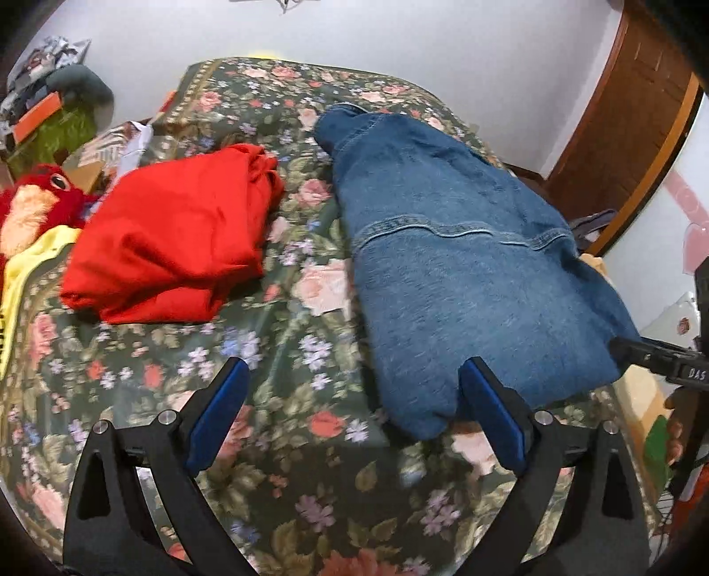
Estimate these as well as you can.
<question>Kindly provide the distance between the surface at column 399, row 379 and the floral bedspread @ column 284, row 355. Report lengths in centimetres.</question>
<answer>10.3 cm</answer>
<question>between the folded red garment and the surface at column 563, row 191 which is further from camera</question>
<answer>the surface at column 563, row 191</answer>
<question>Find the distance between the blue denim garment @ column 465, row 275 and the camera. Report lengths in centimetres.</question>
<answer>14.8 cm</answer>
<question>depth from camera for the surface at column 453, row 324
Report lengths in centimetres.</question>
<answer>12.6 cm</answer>
